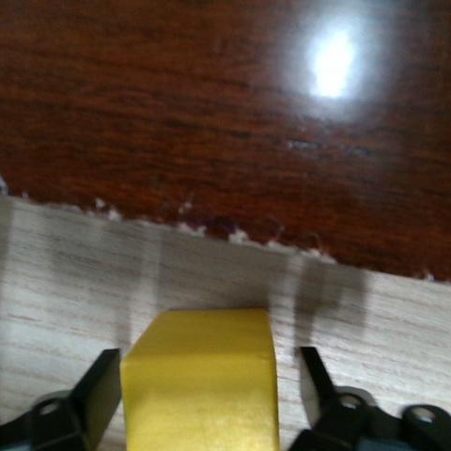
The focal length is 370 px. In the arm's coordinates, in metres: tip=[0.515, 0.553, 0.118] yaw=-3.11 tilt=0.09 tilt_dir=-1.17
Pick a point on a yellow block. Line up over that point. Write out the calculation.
Yellow block: pixel (198, 376)
Where the gripper would land: (210, 359)
Offset right in the picture ≈ 0.002 m
Offset up in the picture ≈ 0.016 m, ignoring height (the point only appears below the landing spot because of the viewpoint)
Picture right, in the arm's axes = (cos(yaw), sin(yaw)) = (cos(-3.11), sin(-3.11)) = (-1.000, -0.032)
Picture up, in the arm's axes = (-sin(yaw), cos(yaw)) = (0.032, -1.000)
Move = offset right · picture right + offset up · picture up = 0.002 · (-1.000, -0.032) + 0.016 · (0.032, -1.000) = (-0.001, -0.016) m
New position = tip + move = (0.515, 0.553) + (-0.001, -0.016) = (0.514, 0.537) m
Length of the move = √((-0.001)² + (-0.016)²) = 0.016 m
Lined up already (within 0.02 m)? 0.016 < 0.02, so yes
